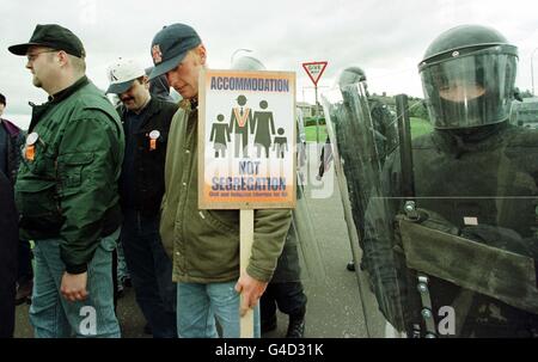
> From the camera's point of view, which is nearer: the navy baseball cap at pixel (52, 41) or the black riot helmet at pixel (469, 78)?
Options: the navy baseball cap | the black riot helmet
the black riot helmet
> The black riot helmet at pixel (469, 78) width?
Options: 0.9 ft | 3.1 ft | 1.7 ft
0.9 ft
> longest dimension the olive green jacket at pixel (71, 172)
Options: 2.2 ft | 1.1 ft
2.2 ft
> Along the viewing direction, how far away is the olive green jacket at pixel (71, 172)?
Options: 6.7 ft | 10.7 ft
6.7 ft
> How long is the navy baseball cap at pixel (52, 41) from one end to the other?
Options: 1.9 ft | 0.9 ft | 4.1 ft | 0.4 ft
0.9 ft
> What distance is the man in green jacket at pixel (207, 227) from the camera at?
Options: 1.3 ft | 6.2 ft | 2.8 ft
6.2 ft
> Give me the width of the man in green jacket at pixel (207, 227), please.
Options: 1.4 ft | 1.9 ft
1.4 ft
